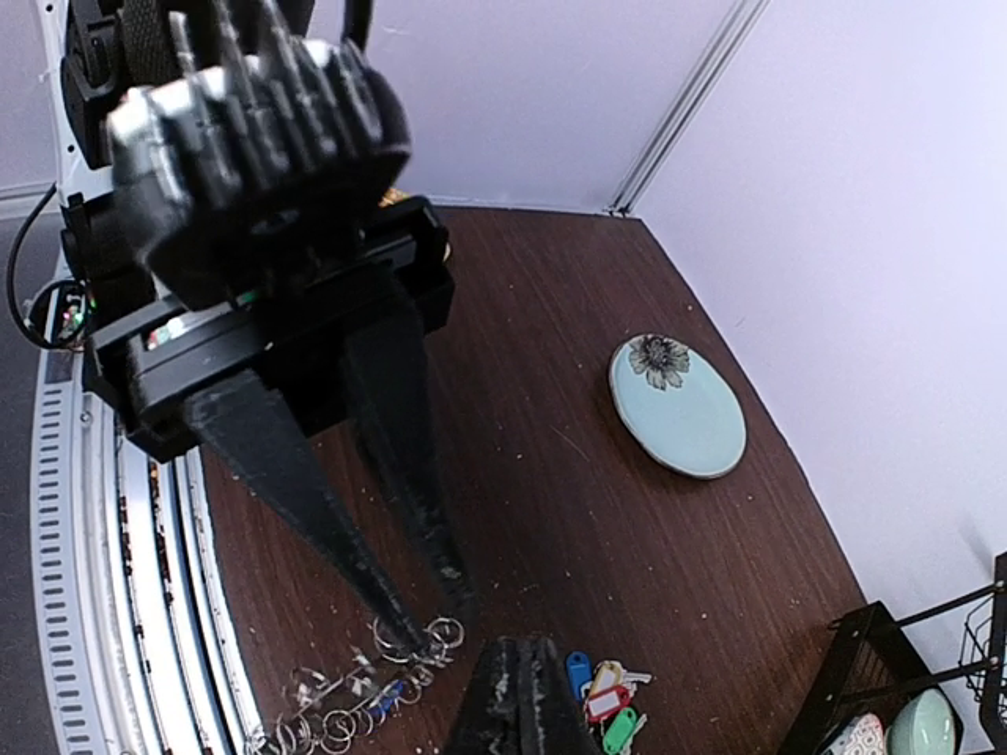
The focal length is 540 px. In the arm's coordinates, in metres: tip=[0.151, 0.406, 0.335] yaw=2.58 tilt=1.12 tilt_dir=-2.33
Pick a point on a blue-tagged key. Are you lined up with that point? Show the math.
Blue-tagged key: pixel (578, 659)
Where the gripper would land if it went straight down: (353, 709)
Error right in the picture ≈ 0.184 m
Error up in the picture ≈ 0.050 m
Picture right, in the arm's axes = (cos(yaw), sin(yaw)) = (cos(2.58), sin(2.58)) = (-0.846, 0.533)
Picture up, in the arm's axes = (-sin(yaw), cos(yaw)) = (-0.533, -0.846)
Move = error right × picture right + error up × picture up = 0.184 × (-0.846, 0.533) + 0.050 × (-0.533, -0.846) = (-0.182, 0.056) m
Goal = tip + move = (0.151, 0.406) + (-0.182, 0.056) = (-0.031, 0.462) m
Length of the move = √((-0.182)² + 0.056²) = 0.190 m
Lined up (within 0.02 m)? 0.190 ≥ 0.02, so no
